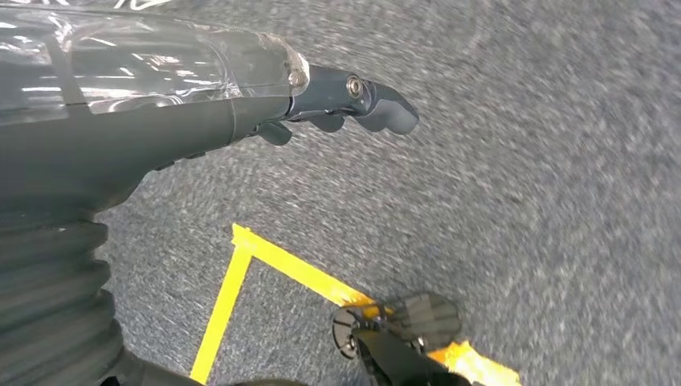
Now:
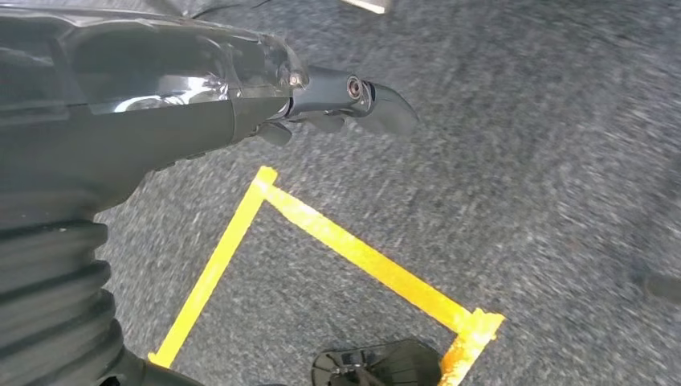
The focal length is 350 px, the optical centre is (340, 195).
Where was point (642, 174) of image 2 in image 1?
[654, 89]
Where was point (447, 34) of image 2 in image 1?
out of view
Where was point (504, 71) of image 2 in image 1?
out of view
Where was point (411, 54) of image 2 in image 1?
out of view
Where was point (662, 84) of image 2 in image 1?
out of view
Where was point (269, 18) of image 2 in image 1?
out of view
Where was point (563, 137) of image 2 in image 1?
[572, 58]
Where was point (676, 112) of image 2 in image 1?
out of view
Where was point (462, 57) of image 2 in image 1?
out of view
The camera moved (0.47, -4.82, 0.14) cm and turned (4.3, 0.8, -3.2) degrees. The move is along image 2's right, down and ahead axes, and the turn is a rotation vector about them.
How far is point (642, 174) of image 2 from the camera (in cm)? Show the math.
Same point in image 1: (654, 89)
Lens distortion: small
Corrected for the turn = (654, 89) rotated by (-4.3, -0.8, 3.2) degrees = (644, 135)
Disparity in y = 135 - 174 = -39 px
Pixels from centre = 135 - 195 = -60 px
Depth = (focal length * move down - pixels from centre * move ahead) / disparity = (350 * (-4.82) - (-60) * 0.14) / (-39) = (-1687 - (-8.4)) / (-39) = -1678.6 / (-39) = 43.0 cm
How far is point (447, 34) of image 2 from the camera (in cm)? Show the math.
Same point in image 1: out of view, so can't triangulate
Depth by eye ≈ 51.8 cm
